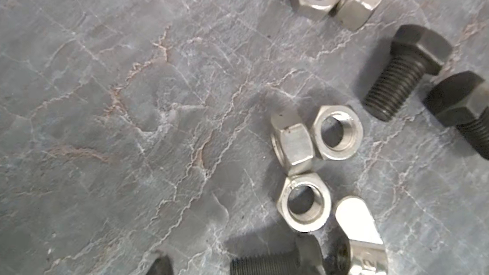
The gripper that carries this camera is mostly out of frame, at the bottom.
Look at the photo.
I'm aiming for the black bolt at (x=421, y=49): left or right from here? right
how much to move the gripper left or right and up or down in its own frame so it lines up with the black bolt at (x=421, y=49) right 3.2 in and up 2.0 in
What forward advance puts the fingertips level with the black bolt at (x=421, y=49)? 2.3 in
